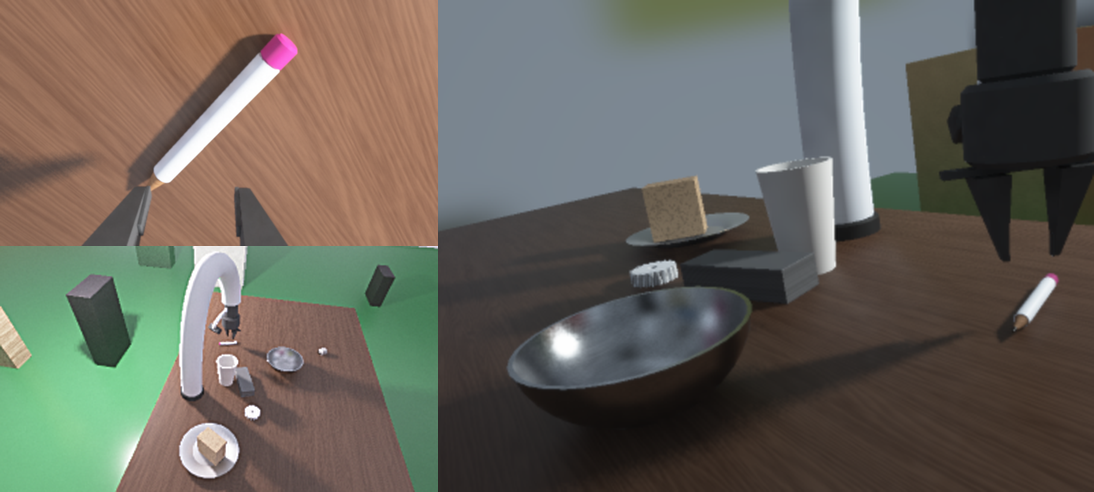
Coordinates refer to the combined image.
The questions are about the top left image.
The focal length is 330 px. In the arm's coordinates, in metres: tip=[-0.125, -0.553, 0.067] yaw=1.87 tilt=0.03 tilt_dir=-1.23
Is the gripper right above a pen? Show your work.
Pen: pixel (225, 108)
Spot straight below the gripper: (199, 139)
Offset right in the picture ≈ 0.010 m
Offset up in the picture ≈ 0.016 m
Picture right, in the arm's axes = (cos(yaw), sin(yaw)) = (cos(1.87), sin(1.87)) = (-0.295, 0.956)
Picture up, in the arm's axes = (-sin(yaw), cos(yaw)) = (-0.956, -0.295)
Move = offset right × picture right + offset up × picture up = 0.010 × (-0.295, 0.956) + 0.016 × (-0.956, -0.295) = (-0.018, 0.005) m
New position = tip + move = (-0.125, -0.553) + (-0.018, 0.005) = (-0.143, -0.548) m
Length of the move = √((-0.018)² + 0.005²) = 0.019 m
Lined up (within 0.02 m)? 0.019 < 0.02, so yes
